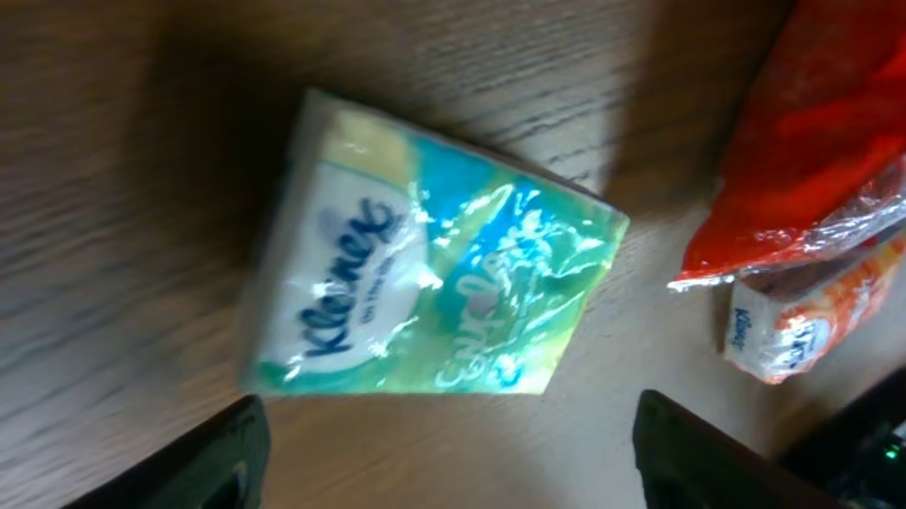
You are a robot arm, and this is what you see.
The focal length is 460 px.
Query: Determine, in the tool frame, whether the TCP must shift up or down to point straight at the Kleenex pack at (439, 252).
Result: The gripper should go up.
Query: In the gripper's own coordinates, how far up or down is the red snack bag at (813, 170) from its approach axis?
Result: Go 4.0 cm up.
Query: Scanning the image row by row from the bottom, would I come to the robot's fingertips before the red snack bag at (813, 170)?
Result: Yes.
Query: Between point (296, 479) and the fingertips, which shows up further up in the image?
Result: In the image, the fingertips appear further up.
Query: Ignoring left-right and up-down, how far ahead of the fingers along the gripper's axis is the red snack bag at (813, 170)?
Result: 4.6 cm or so.
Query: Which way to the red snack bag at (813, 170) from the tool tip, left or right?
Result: Going by the photo, right.
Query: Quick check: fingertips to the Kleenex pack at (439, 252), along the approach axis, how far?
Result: Close to 0.5 cm.
